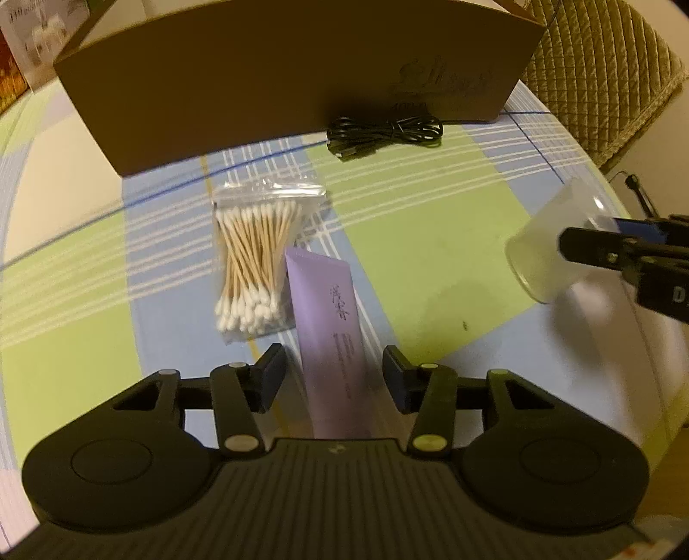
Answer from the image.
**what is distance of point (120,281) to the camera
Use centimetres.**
17.8

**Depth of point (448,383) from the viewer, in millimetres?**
89

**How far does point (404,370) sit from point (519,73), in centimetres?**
26.0

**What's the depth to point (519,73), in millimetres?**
201

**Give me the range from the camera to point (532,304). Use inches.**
7.5

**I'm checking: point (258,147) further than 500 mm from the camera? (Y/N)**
N

